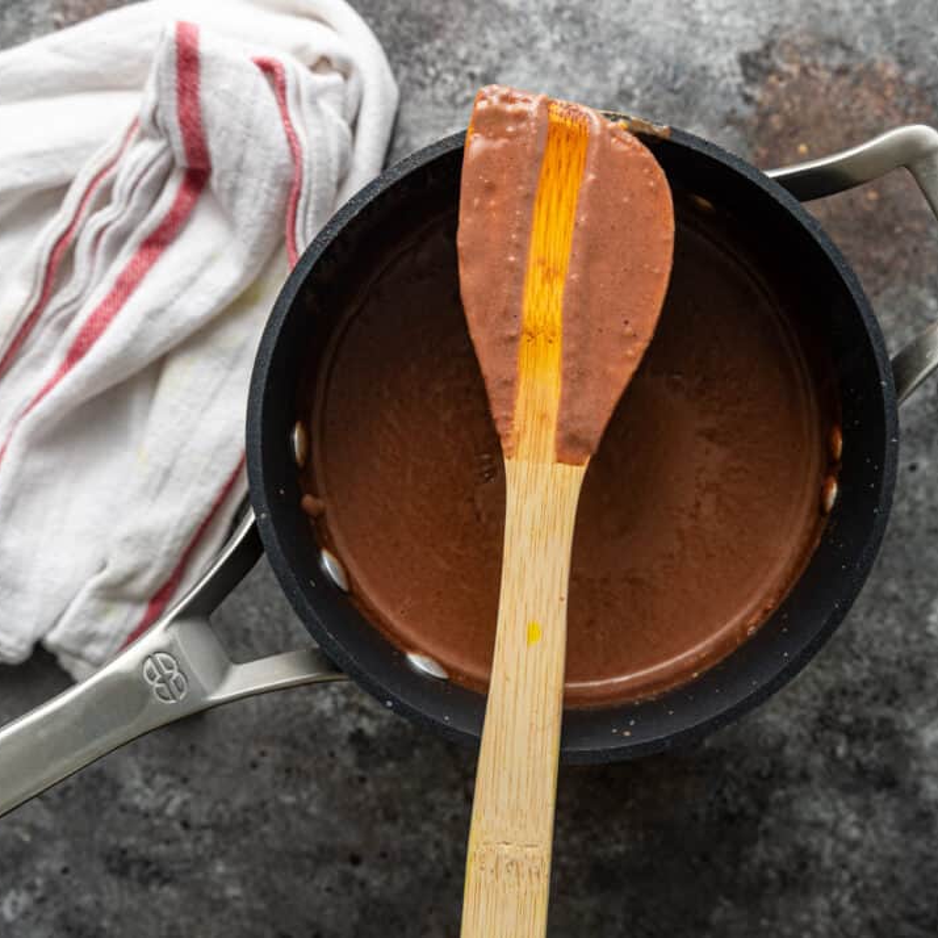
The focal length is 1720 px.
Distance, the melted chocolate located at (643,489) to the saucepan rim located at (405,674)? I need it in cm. 10
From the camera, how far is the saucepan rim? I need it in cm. 55
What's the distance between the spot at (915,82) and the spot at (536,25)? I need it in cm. 14
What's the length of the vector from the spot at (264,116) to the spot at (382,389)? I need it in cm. 10
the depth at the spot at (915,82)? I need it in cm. 62
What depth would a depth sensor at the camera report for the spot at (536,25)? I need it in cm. 62
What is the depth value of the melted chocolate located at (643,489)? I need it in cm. 58
